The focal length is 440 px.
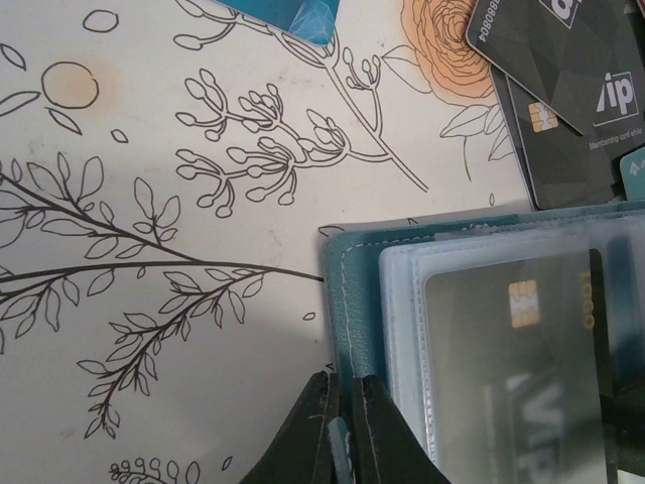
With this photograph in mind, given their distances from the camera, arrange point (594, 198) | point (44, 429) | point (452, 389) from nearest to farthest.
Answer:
1. point (44, 429)
2. point (452, 389)
3. point (594, 198)

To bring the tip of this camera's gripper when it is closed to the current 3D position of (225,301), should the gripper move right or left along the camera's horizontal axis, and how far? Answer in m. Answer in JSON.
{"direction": "left", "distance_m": 0.025}

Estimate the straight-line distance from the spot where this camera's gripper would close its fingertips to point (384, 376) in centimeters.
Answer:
1.0

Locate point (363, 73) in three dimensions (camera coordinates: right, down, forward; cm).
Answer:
(1.0, -4.1, 10.5)

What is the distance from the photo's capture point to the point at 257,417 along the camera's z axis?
93 mm

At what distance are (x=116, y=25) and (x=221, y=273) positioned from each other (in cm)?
5.2

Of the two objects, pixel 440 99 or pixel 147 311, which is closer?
pixel 147 311

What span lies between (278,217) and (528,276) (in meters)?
0.064

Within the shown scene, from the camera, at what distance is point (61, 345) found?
79 millimetres

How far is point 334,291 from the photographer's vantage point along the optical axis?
96 millimetres

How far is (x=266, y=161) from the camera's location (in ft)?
0.312

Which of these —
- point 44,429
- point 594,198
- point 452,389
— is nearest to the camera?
point 44,429

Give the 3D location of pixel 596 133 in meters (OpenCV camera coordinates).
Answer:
(0.088, -0.035, 0.136)

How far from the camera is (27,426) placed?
0.077 m

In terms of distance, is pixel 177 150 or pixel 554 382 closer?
pixel 177 150

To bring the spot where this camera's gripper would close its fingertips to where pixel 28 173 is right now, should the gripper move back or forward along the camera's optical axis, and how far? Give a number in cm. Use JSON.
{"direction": "back", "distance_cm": 1.7}

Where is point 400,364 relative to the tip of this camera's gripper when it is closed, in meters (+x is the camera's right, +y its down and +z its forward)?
(0.012, -0.008, -0.001)

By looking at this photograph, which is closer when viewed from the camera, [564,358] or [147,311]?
[147,311]

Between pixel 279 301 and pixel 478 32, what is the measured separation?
9.1cm

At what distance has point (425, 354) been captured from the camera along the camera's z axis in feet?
0.316

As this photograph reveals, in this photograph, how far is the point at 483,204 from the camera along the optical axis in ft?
0.389

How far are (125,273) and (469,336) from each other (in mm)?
75

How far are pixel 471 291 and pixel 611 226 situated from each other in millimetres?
53

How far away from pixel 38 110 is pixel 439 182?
8.8 cm

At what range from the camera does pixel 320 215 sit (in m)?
0.100

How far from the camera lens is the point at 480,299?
102 mm

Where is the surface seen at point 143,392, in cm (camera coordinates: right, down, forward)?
(-3.4, 2.9, 8.4)
